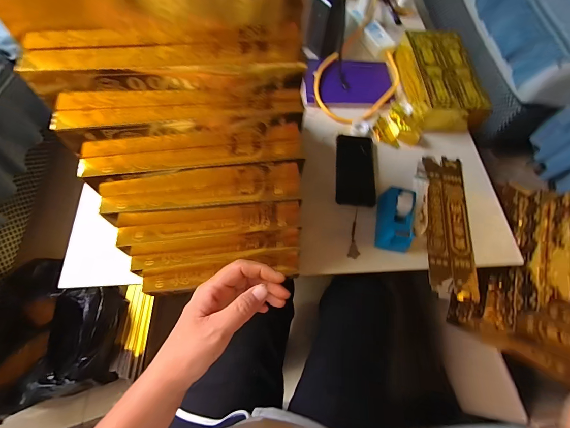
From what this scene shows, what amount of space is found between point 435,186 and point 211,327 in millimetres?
525

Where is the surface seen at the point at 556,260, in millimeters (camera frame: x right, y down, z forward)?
(469, 80, 493)

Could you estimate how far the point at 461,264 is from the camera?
0.512 meters

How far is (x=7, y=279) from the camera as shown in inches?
34.02

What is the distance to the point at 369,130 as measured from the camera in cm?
62.8

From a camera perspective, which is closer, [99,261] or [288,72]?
[288,72]

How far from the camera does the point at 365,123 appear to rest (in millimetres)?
630

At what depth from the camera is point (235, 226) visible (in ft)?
1.222

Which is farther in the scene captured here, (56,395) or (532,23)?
(532,23)

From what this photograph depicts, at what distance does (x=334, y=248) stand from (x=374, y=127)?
30.6 cm

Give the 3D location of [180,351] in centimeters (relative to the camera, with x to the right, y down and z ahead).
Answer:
(-9.5, 12.4, 25.7)

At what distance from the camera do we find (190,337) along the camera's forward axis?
0.261 meters

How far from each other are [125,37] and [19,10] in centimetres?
6.9

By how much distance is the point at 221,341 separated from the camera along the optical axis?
0.848 feet

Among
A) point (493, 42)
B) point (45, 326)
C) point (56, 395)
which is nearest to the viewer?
point (56, 395)

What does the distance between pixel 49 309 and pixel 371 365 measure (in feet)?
3.082

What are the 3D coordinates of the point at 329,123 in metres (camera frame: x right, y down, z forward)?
(0.100, -0.200, 0.633)

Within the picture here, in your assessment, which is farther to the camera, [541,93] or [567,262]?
[541,93]

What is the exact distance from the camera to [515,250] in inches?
21.17

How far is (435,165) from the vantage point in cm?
60.4

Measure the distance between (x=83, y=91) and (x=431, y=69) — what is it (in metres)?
0.676

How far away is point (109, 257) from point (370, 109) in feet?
2.034

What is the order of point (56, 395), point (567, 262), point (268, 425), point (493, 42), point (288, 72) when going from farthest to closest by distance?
1. point (493, 42)
2. point (56, 395)
3. point (567, 262)
4. point (268, 425)
5. point (288, 72)
